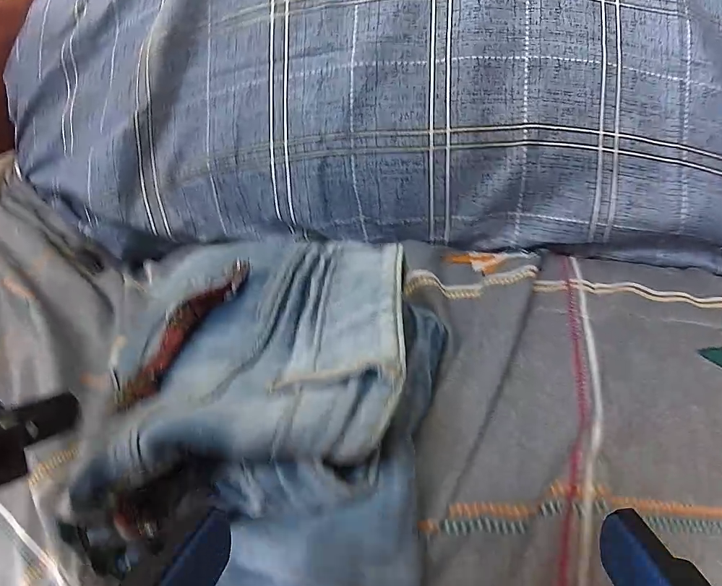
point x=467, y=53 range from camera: 0.37 metres.
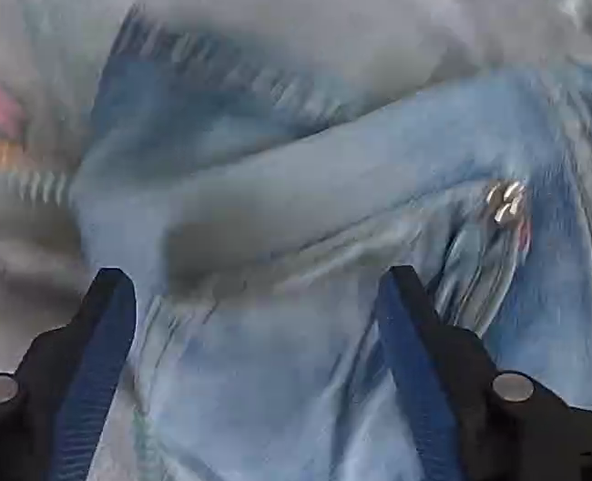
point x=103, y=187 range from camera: 0.15 metres.
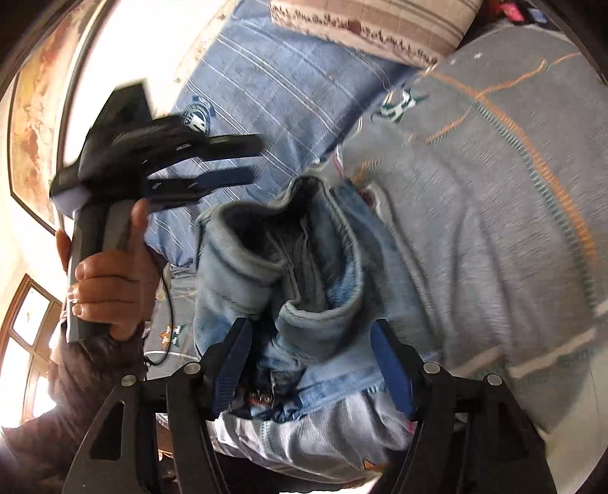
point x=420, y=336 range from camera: 0.12 metres.
